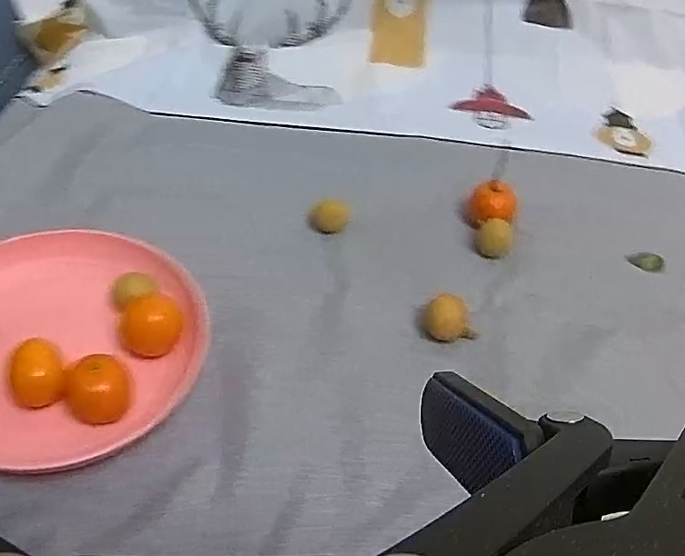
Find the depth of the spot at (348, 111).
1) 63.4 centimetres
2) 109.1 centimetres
1
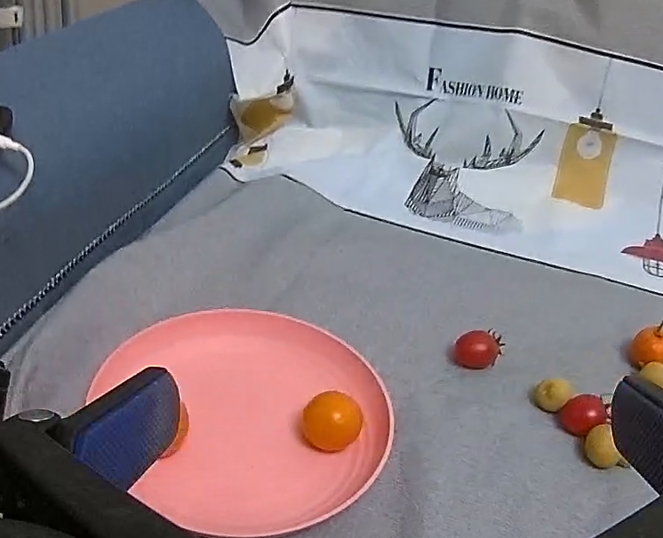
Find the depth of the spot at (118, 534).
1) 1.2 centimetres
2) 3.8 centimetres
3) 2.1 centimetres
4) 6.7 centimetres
4
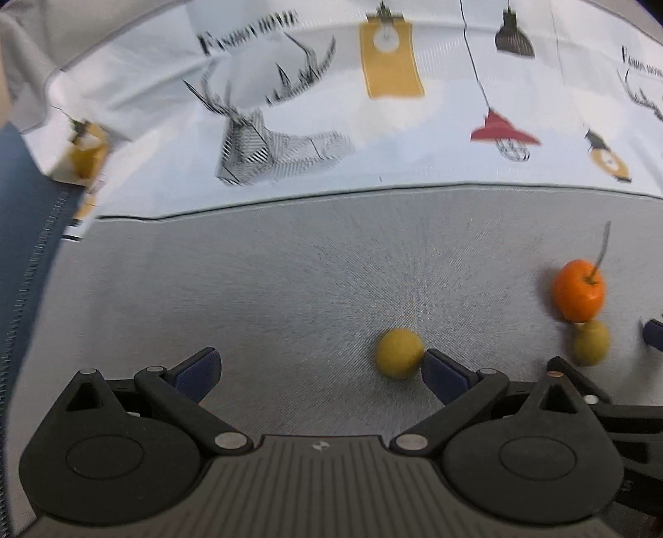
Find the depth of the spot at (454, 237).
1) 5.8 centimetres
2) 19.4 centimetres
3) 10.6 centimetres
2
